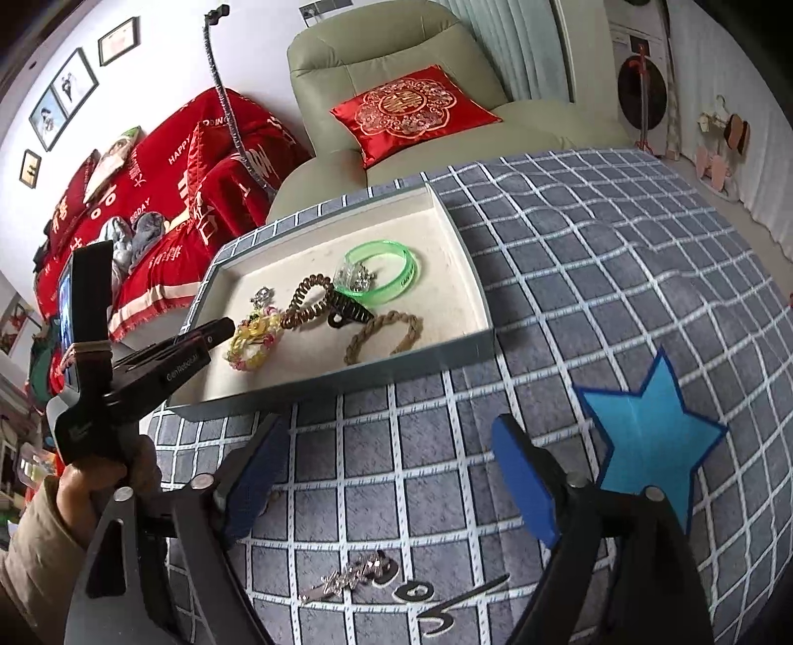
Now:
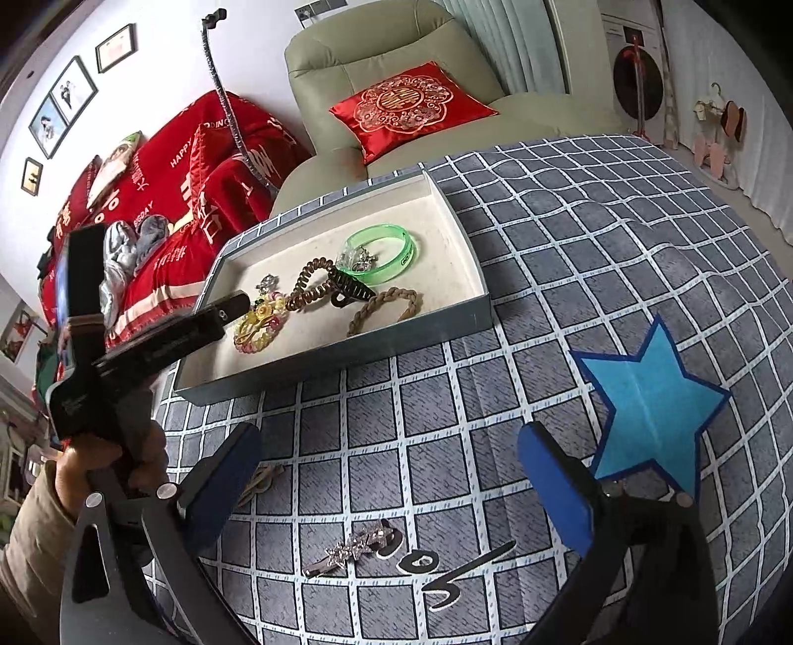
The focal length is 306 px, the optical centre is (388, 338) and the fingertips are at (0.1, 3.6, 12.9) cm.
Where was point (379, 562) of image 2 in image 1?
[375, 590]
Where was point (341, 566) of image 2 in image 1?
[337, 593]
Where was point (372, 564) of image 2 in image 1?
[368, 592]
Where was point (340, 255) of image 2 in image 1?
[338, 272]
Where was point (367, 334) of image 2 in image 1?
[365, 364]
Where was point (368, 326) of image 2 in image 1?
[366, 351]
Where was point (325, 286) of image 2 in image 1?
[322, 304]
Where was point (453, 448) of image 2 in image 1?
[450, 483]
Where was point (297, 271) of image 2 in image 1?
[293, 287]
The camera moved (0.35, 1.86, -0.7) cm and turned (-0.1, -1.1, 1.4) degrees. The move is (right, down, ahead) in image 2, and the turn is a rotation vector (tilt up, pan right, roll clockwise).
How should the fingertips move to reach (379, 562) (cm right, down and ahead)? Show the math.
Same point in image 1: (375, 590)
Lens distortion: too large to triangulate
Estimated depth ≈ 14.1 cm
Right of the camera ≈ -0.5 cm
Down from the camera ≈ 12.8 cm
From the fingertips = (right, down, depth) - fingertips = (-0.5, 12.8, 14.1) - (0.1, 3.6, 12.9) = (-0.6, 9.2, 1.2) cm
Is that point where the fingertips would close? no
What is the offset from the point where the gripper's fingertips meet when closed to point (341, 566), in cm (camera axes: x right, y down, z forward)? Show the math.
Same point in image 1: (337, 593)
Lens distortion: too large to triangulate
Estimated depth ≈ 14.4 cm
Right of the camera ≈ -2.8 cm
Down from the camera ≈ 13.6 cm
From the fingertips = (right, down, depth) - fingertips = (-2.8, 13.6, 14.4) - (0.1, 3.6, 12.9) = (-2.9, 10.0, 1.5) cm
Is that point where the fingertips would close? no
